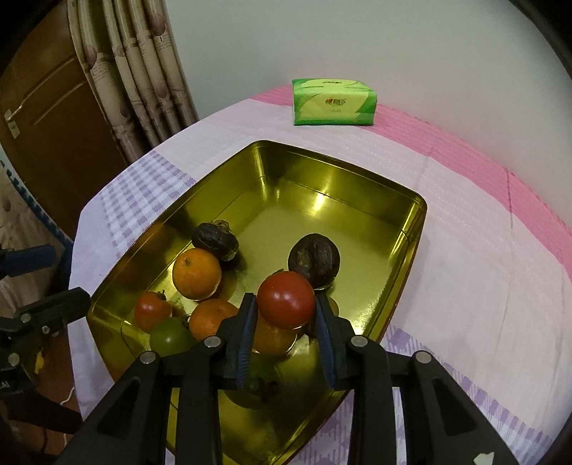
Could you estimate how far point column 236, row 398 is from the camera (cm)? 10cm
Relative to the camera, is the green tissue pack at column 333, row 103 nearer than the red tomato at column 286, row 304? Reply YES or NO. NO
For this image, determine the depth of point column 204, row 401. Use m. 0.05m
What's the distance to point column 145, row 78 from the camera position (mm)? 628mm
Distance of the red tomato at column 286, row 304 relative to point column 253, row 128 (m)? 0.32m
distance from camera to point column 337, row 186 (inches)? 8in
